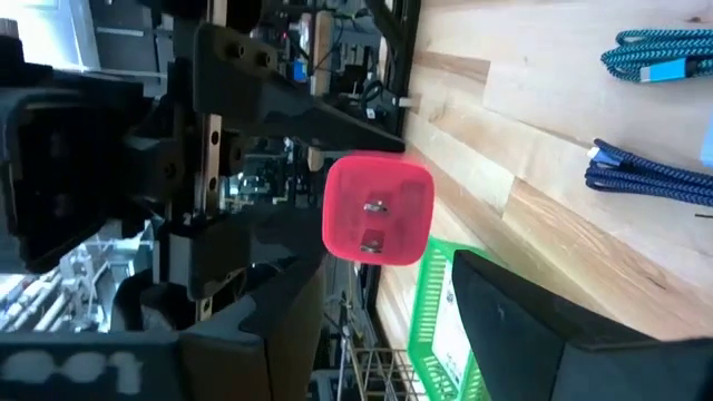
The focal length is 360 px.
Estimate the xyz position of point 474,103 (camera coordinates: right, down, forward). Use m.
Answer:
(0.122, -0.107, 0.381)

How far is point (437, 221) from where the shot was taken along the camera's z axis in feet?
1.531

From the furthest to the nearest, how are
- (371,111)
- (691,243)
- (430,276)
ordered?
(371,111), (430,276), (691,243)

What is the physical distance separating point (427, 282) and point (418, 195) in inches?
11.15

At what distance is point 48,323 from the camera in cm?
320.5

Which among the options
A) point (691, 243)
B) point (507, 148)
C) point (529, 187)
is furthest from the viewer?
point (507, 148)

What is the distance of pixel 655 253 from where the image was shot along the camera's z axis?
0.199m

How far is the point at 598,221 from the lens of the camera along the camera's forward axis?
234 millimetres

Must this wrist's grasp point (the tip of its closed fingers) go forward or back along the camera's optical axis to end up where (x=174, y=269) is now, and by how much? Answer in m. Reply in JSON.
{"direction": "forward", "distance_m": 0.036}

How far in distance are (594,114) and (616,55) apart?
0.135ft

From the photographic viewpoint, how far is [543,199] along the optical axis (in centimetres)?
28.4

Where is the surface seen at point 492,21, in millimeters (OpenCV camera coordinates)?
(130, -177, 347)

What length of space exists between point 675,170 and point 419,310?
266 millimetres

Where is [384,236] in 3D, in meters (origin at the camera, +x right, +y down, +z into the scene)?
(0.008, 0.010, 0.115)

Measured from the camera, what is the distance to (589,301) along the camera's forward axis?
24.1cm

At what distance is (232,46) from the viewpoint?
128 mm

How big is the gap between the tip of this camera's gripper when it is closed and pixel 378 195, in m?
0.022

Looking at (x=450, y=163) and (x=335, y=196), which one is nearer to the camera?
(x=335, y=196)

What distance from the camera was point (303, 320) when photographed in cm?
7.9

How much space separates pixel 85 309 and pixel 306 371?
4523 millimetres

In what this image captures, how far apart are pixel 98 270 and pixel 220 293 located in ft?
14.777

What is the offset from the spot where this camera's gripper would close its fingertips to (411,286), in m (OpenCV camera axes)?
(0.071, 0.107, 0.444)

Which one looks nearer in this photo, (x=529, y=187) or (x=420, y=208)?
(x=420, y=208)

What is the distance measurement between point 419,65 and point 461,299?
1.611 ft

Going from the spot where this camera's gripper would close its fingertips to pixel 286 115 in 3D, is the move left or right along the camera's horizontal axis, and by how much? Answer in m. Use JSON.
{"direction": "left", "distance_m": 0.037}

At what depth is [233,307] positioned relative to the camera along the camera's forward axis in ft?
0.227
